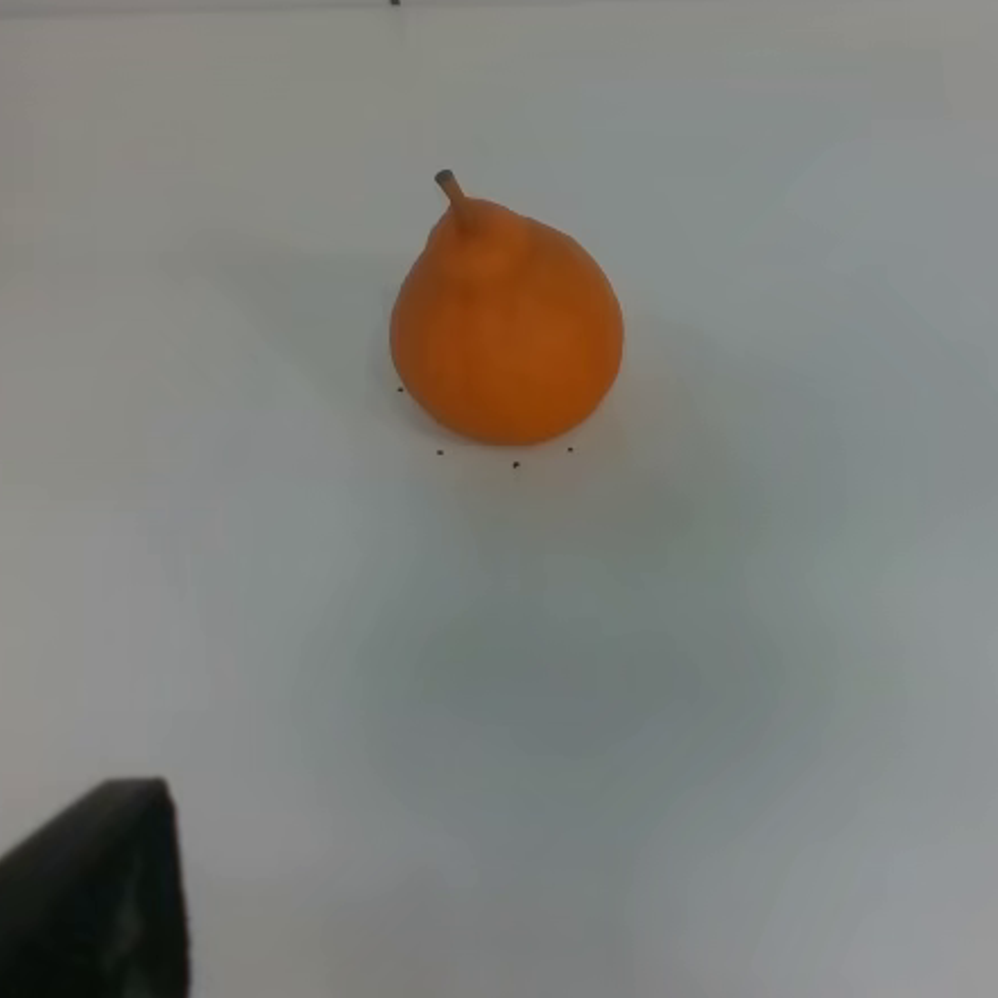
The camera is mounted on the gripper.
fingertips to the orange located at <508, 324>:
34.3 cm.
